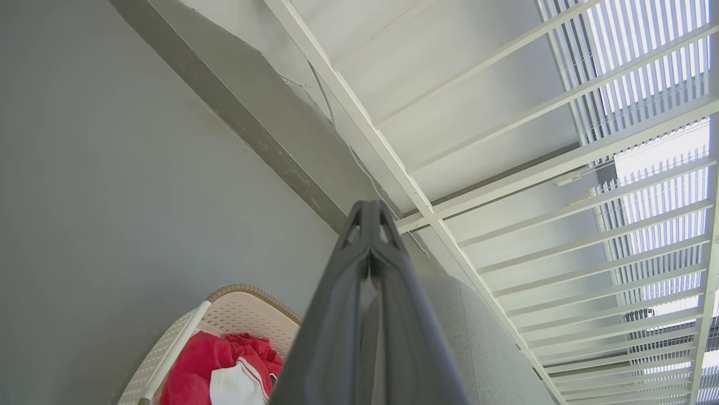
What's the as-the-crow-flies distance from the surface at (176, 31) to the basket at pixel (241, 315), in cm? 56.9
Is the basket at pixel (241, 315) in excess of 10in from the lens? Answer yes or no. Yes.
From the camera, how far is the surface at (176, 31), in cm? 54.1
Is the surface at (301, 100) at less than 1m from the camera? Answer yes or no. Yes.
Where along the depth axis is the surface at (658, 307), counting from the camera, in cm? 106.9
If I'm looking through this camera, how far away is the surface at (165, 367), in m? 0.266
